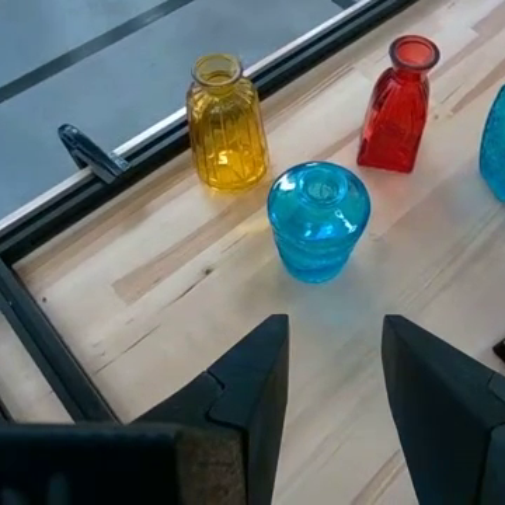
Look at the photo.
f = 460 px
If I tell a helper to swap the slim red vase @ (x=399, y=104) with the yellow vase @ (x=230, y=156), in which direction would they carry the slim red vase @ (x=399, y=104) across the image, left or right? left
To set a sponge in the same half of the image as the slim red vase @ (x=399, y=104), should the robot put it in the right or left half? right
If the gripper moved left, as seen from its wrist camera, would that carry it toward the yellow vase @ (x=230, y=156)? yes
